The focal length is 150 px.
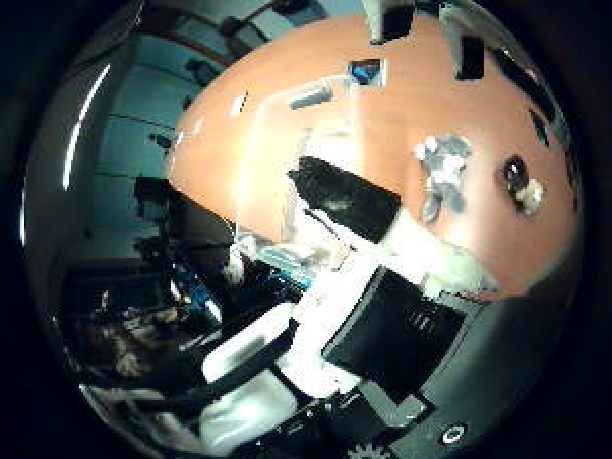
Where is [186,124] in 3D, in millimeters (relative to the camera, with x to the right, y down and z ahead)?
(-1828, -1585, 1596)

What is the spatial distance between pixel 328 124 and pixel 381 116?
16.5 cm

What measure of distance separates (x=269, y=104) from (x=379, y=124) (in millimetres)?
327

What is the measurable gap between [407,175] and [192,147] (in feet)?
5.977

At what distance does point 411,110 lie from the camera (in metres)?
0.304

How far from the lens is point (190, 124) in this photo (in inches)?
56.16

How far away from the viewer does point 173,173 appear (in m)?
1.609

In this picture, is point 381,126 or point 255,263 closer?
point 381,126

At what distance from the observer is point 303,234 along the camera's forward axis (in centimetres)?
49.9

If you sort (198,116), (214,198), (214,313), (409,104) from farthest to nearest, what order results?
(198,116) > (214,198) > (214,313) > (409,104)

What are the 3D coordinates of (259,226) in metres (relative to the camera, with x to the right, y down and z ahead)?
(-0.142, -0.009, 0.453)

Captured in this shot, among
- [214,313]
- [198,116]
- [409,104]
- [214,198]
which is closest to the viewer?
[409,104]

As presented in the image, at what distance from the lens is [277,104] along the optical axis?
1.171 ft

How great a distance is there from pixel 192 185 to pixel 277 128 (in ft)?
3.696

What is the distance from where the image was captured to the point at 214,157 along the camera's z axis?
0.869m

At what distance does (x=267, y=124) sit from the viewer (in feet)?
1.276

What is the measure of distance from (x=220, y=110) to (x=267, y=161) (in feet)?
3.418

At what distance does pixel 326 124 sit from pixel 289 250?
1.314ft

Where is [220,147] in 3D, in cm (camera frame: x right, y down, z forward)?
(-55.7, -53.5, 83.0)

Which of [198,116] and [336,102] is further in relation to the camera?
[198,116]

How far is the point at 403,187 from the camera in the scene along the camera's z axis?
0.344 m

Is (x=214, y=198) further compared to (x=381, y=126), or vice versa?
(x=214, y=198)

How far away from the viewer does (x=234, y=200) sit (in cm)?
72.2
